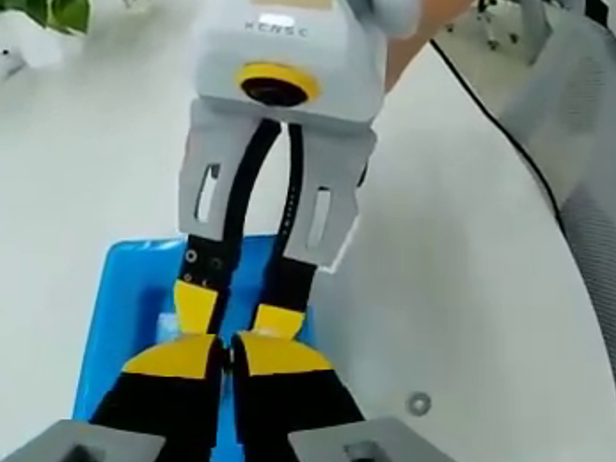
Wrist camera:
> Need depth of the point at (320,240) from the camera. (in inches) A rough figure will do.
Close to 7 in.
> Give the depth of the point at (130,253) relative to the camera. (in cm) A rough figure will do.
22 cm.
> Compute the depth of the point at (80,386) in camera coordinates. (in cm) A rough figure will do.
The point at (80,386) sits about 16 cm away.
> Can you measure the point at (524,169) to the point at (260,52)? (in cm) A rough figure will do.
Estimated: 34 cm.
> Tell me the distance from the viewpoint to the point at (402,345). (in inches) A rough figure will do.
9 in from the camera.
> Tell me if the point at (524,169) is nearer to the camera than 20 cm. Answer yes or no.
no
